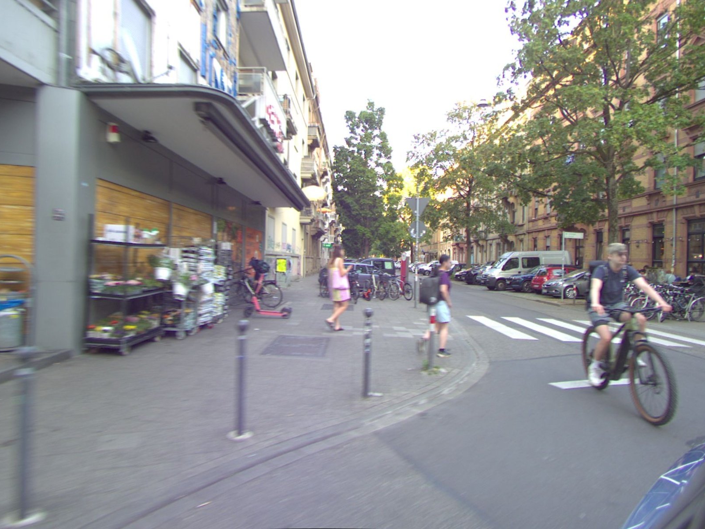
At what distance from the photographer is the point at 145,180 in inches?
298

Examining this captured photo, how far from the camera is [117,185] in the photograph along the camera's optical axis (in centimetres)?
677

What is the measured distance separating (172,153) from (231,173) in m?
2.69

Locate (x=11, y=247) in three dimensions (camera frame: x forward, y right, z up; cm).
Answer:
(544, -446, 21)

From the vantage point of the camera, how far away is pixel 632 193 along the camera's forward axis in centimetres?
2268

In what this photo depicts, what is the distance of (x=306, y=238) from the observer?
35.0m

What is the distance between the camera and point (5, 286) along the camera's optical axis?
214 inches

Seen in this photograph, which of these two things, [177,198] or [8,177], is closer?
[8,177]

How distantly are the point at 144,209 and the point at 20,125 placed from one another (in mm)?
2390

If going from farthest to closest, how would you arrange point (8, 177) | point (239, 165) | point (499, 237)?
point (499, 237) → point (239, 165) → point (8, 177)

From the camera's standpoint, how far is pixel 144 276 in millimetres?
6764

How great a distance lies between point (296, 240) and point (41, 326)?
24.1m

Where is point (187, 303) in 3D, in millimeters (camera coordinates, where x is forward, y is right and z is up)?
(7975, -3065, -710)

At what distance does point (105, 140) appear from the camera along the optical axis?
6326 mm

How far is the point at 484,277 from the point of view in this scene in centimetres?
2902

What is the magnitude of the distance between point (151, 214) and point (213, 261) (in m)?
1.81

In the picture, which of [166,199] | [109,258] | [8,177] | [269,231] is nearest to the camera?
[8,177]

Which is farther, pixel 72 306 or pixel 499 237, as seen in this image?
pixel 499 237

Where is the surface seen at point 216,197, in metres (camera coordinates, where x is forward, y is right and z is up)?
(11.69, -3.72, 1.75)

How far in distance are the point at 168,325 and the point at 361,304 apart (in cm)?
780

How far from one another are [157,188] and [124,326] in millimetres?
3145

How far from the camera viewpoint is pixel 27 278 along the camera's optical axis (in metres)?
5.52

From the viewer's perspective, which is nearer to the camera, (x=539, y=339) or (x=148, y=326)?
(x=148, y=326)
